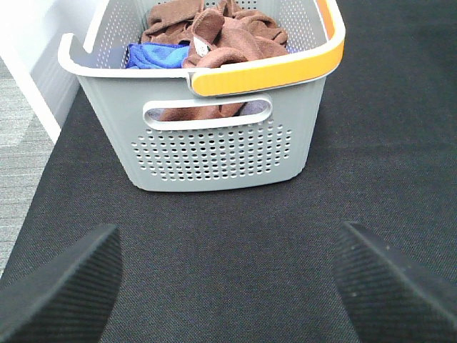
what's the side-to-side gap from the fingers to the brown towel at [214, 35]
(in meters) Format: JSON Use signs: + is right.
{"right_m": -0.011}

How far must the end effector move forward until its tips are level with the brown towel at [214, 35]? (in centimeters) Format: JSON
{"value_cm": 40.5}

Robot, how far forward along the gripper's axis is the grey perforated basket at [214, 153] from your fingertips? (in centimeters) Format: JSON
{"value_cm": 25.9}

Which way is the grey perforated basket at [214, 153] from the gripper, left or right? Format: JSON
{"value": "left"}

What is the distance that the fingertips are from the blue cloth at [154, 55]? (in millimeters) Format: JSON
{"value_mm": 436}

